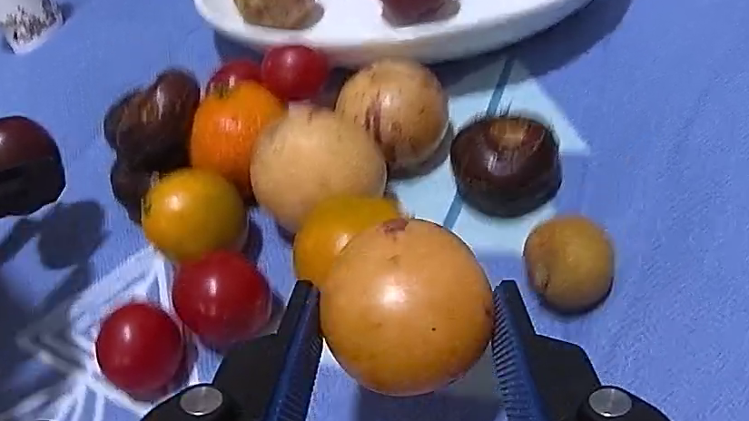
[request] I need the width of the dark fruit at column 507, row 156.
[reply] 3.6 cm
